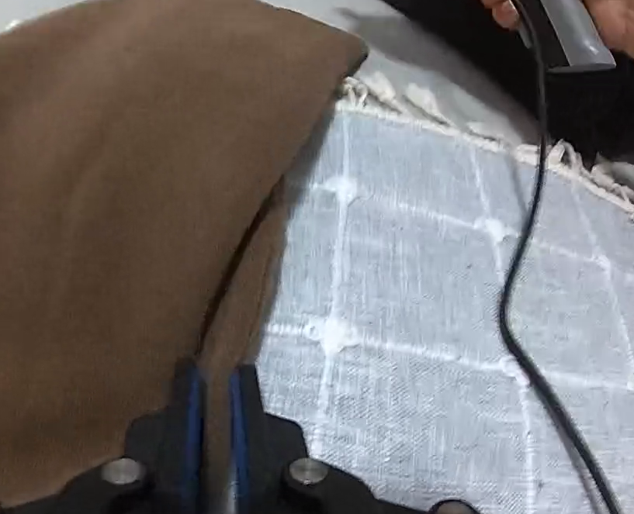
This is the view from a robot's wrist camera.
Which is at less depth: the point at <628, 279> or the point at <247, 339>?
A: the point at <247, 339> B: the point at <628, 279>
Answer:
A
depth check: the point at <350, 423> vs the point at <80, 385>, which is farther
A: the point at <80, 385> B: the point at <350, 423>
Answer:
B
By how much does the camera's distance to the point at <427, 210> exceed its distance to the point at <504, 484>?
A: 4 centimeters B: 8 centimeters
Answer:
B
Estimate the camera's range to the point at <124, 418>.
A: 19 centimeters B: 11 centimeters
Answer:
B
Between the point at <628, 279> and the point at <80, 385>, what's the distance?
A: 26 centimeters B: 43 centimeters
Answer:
A
